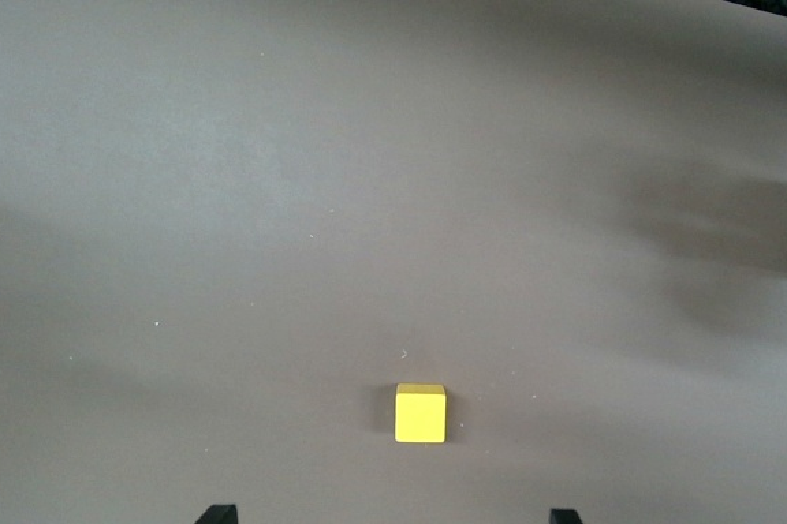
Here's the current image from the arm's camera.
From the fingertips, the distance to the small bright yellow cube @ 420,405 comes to 14.2 inches.
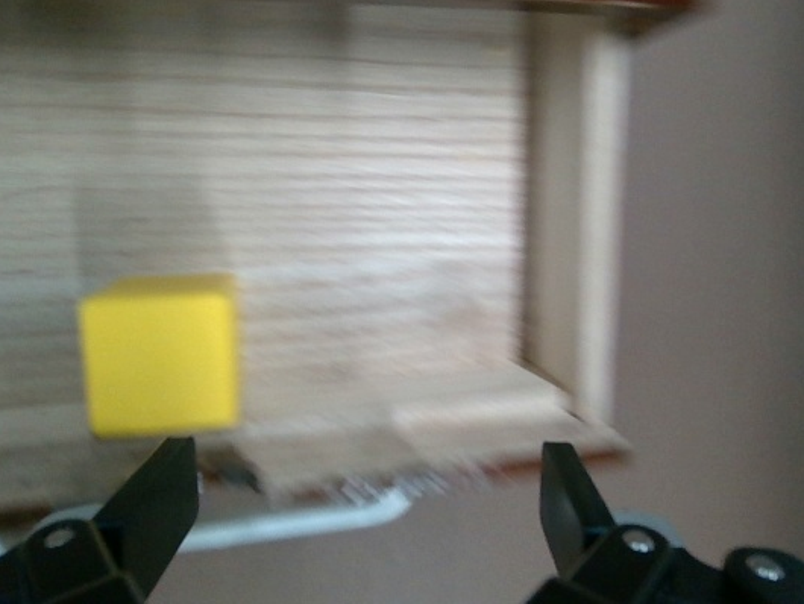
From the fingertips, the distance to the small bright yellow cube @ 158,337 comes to 3.2 inches.
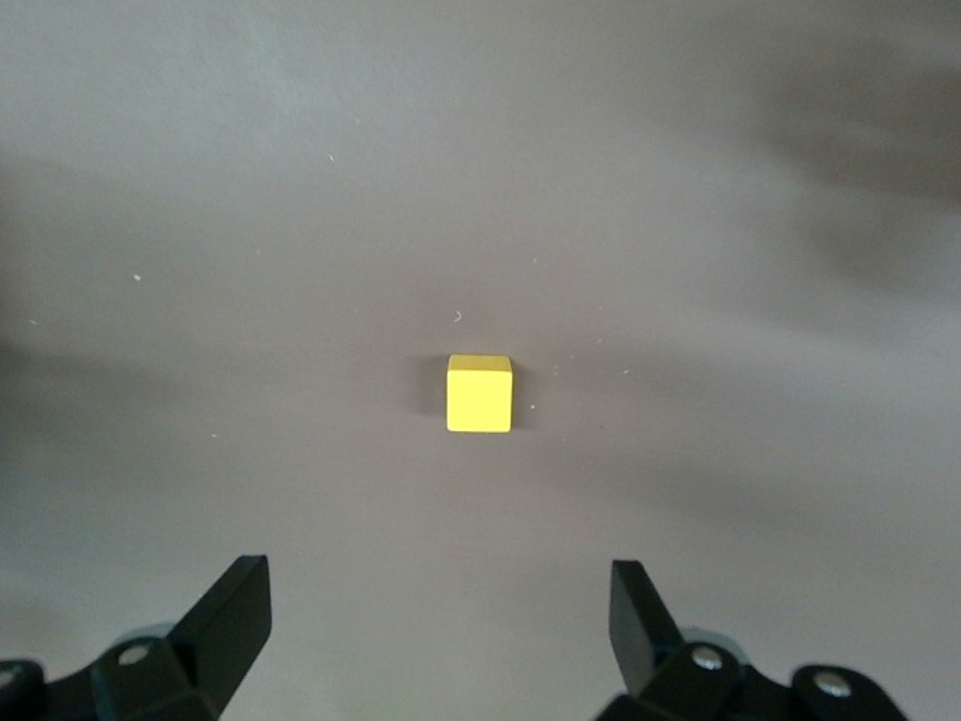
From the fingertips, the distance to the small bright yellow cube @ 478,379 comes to 11.2 inches.
